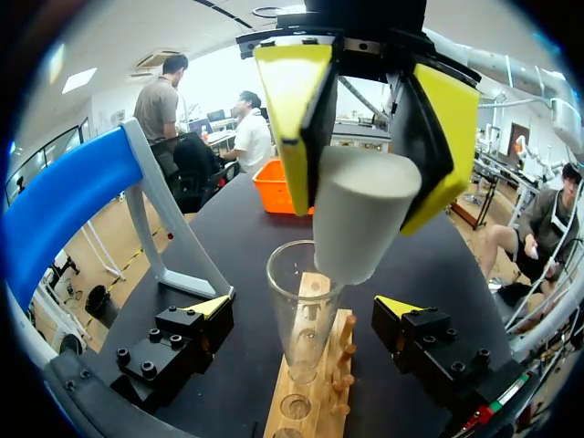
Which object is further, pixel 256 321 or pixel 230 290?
pixel 230 290

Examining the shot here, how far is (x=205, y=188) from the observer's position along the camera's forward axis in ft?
3.543

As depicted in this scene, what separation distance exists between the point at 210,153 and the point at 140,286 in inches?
38.30

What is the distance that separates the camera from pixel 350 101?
3.989 m

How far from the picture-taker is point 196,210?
1.159 meters

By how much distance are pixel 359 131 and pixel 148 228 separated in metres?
1.871

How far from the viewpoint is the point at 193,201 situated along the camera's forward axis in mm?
1116

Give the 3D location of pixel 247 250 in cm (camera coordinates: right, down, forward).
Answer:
(-10.1, 4.2, 35.7)

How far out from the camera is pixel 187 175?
107.3cm

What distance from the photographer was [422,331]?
62 millimetres

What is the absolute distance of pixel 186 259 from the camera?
0.334 m

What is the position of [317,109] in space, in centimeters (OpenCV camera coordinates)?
(0.6, -4.3, 6.0)

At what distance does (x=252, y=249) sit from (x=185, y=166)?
1.022 meters

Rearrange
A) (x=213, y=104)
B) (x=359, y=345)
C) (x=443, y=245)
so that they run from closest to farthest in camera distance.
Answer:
1. (x=359, y=345)
2. (x=443, y=245)
3. (x=213, y=104)

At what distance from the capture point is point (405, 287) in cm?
27.3

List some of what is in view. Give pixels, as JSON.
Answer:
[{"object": "upright glass test tube", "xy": [301, 338]}, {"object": "white stopper", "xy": [360, 220]}]

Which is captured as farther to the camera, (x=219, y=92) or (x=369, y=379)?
(x=219, y=92)

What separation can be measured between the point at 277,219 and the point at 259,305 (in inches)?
8.61
